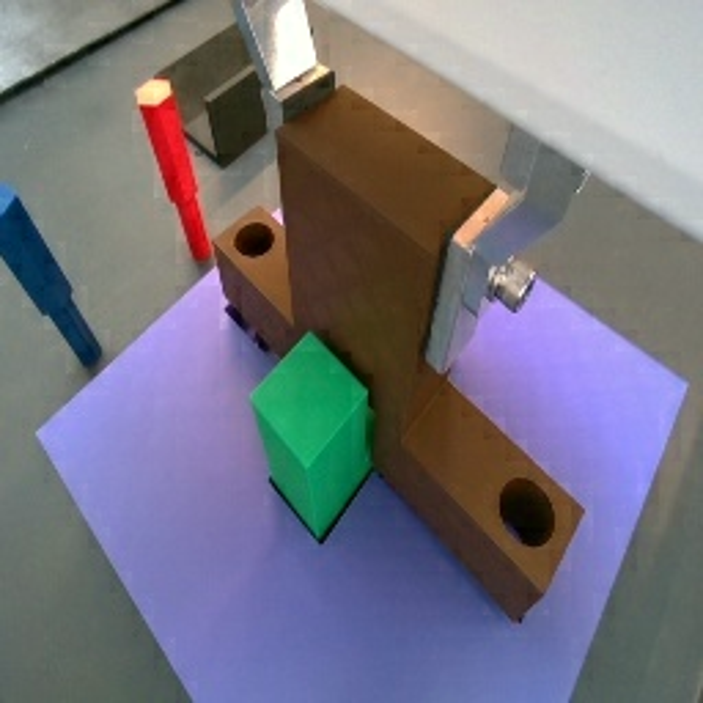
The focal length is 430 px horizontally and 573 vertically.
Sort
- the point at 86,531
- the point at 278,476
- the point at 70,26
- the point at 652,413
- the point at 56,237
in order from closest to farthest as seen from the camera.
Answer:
the point at 278,476
the point at 652,413
the point at 86,531
the point at 56,237
the point at 70,26

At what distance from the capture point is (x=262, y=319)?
22.2cm

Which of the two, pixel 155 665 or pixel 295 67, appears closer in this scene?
pixel 295 67

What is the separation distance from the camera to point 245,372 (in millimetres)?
220

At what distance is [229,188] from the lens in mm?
366

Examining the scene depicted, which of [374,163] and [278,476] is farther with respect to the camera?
[278,476]

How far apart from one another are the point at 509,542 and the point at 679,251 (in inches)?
11.18

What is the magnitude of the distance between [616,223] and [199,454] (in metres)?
0.34

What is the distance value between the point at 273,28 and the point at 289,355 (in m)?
0.08

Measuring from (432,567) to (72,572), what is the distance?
0.19 meters

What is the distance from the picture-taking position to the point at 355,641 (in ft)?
0.54

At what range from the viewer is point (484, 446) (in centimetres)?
17.1

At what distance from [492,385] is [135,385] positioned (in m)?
0.18

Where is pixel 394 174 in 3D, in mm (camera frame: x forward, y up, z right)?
(128, 40, 15)

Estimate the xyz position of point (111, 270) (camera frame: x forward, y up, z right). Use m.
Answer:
(0.327, 0.048, -0.178)

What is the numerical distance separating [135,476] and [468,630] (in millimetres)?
151

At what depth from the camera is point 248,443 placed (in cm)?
20.3

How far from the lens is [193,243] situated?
0.32 m

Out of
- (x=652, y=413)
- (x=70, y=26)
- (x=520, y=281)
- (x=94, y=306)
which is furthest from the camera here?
(x=70, y=26)

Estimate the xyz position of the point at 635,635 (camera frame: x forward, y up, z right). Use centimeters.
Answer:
(21.2, -10.5, 14.6)

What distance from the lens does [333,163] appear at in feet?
0.43

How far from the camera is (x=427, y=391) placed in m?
0.17

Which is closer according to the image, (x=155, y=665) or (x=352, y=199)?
(x=352, y=199)
